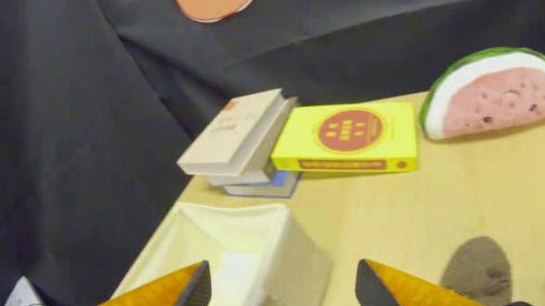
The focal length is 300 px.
Operator: What would the yellow book measure tip to tip? Reply in plain English.
Robot: It's 266 mm long.
Operator: Estimate the distance that separates the watermelon-slice plush at (506, 87) and the storage box at (267, 263). Reply in plain English.
Robot: About 476 mm, straight-line.
